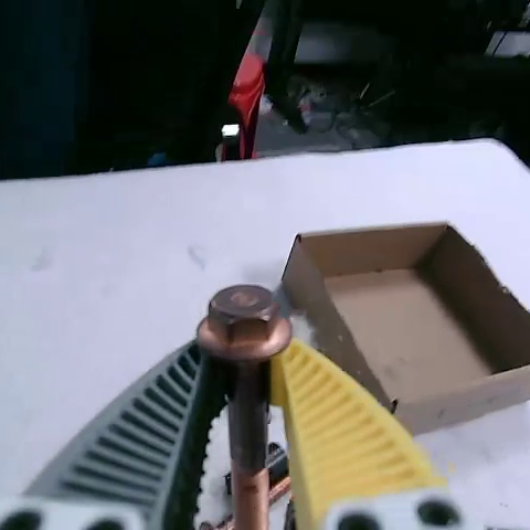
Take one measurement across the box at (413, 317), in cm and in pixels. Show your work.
True span ≈ 16.3 cm
Opposite edges: (340, 232), (493, 410)
Apparent span = √((493 - 340)² + (410 - 232)²) = 235 px
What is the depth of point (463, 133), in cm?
181.1
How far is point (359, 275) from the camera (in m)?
0.419
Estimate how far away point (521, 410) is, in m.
0.358
